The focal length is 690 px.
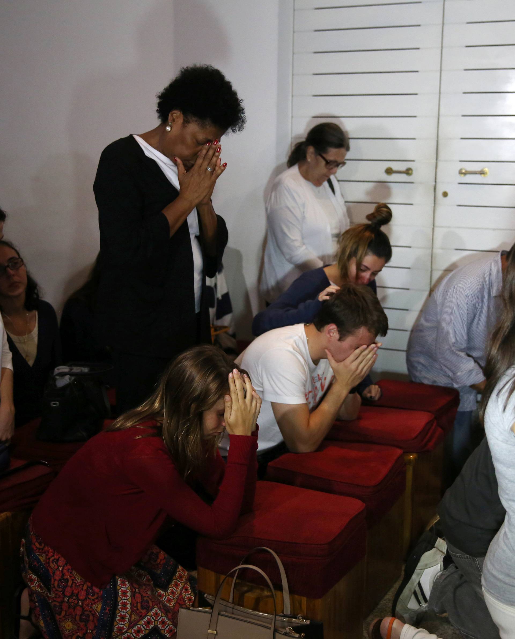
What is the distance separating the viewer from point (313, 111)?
11.9ft

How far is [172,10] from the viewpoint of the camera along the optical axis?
3688 mm

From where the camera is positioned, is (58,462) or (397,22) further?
(397,22)

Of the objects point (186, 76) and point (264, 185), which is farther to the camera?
point (264, 185)

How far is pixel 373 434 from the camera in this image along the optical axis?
2.35 meters

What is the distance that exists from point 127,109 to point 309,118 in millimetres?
962

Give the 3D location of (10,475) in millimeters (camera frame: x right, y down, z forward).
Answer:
(-682, 432, 1907)

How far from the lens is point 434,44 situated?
10.9 ft

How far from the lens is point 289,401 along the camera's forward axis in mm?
2045

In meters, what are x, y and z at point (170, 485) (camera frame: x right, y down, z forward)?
(-0.20, 0.39, 1.60)

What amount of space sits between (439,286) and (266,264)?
0.95 metres

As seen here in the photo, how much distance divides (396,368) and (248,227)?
1.11m

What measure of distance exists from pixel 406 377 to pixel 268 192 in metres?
1.24

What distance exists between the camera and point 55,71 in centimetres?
352

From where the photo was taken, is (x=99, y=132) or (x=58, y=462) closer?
(x=58, y=462)

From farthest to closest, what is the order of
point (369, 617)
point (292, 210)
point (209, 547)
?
1. point (292, 210)
2. point (369, 617)
3. point (209, 547)

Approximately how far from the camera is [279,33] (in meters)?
3.56

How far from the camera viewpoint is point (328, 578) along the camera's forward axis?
165cm

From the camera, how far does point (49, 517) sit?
1708mm

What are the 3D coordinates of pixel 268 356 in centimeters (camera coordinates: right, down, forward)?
(3, 11, 210)

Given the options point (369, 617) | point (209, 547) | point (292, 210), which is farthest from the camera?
point (292, 210)

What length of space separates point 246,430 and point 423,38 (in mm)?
2471

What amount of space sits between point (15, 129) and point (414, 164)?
2045 mm
